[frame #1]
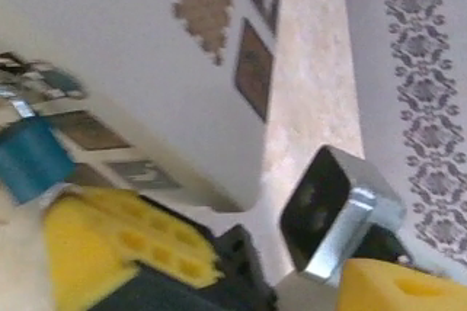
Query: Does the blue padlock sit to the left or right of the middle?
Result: left
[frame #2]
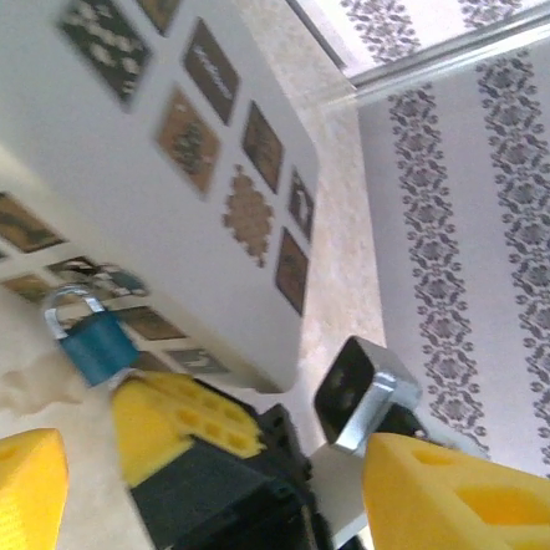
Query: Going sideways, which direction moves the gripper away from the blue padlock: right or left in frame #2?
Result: right
